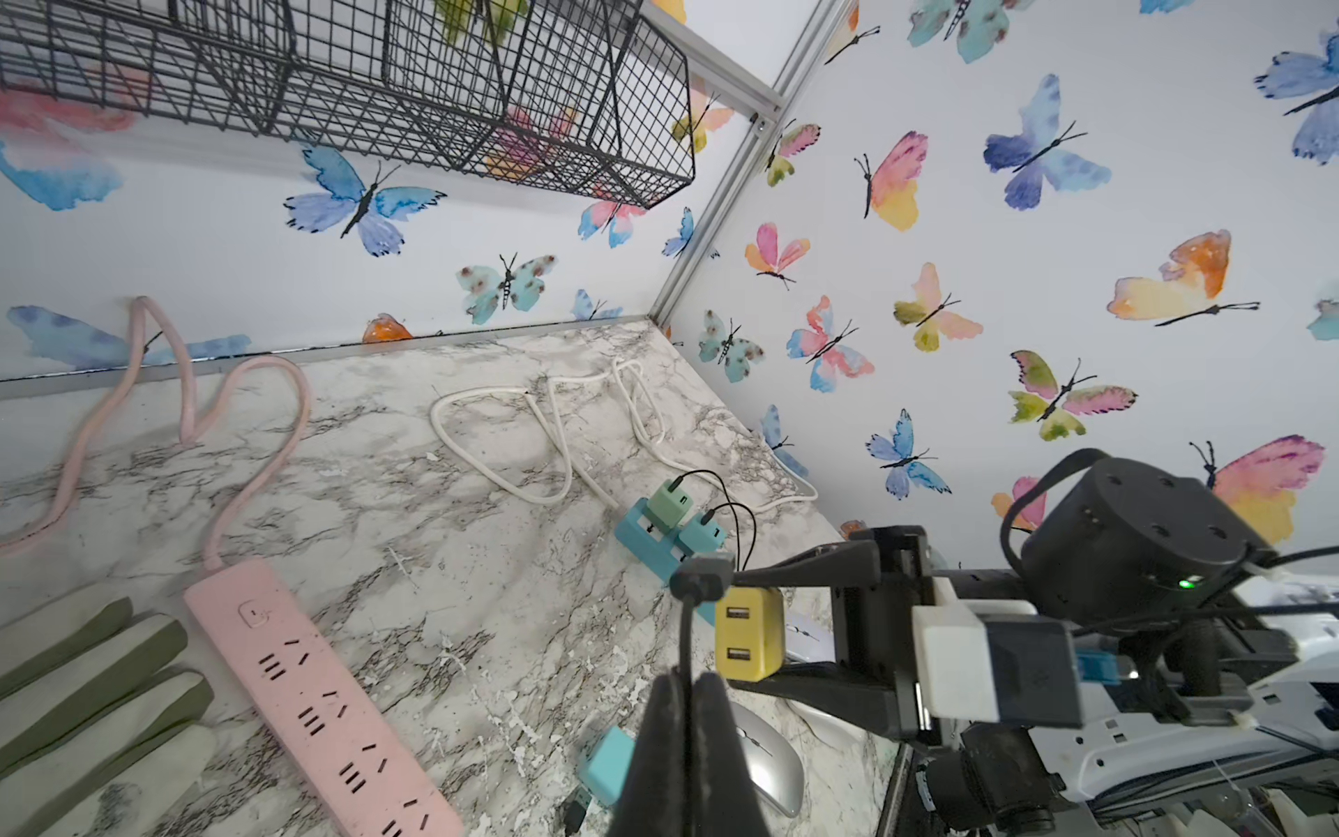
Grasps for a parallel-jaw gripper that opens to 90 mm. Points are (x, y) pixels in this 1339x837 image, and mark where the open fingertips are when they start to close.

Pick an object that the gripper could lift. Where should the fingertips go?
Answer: [[142, 358], [205, 352]]

